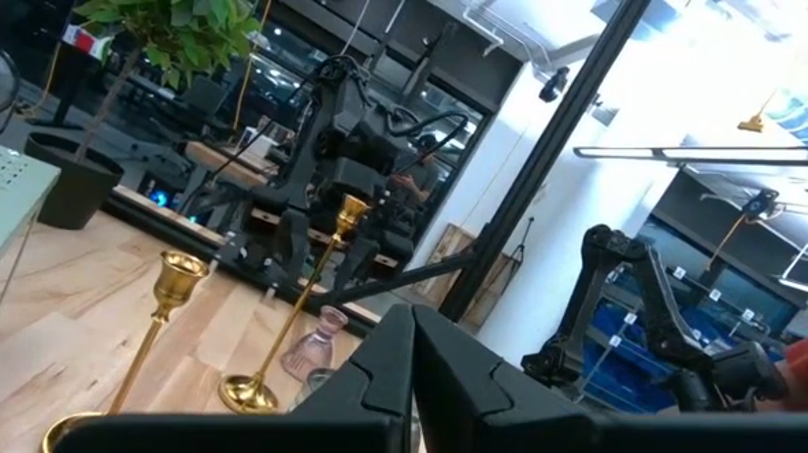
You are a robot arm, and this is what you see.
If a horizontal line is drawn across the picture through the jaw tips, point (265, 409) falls below it.
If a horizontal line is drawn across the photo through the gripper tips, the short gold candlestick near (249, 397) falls below it.
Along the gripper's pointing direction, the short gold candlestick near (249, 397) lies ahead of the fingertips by 29.7cm.
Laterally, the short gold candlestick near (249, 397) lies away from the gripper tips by 14.4cm left.
